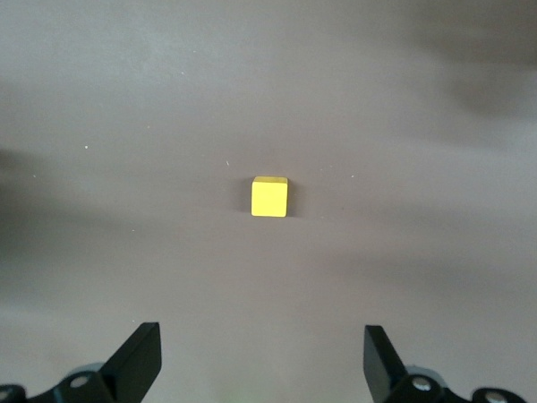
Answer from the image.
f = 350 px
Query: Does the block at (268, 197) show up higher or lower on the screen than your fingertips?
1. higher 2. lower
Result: 1. higher
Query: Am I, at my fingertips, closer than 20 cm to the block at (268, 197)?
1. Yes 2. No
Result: 2. No
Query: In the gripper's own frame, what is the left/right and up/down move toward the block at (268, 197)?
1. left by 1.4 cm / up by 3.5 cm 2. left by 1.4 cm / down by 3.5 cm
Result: 1. left by 1.4 cm / up by 3.5 cm
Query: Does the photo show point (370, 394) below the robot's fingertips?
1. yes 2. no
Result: 1. yes
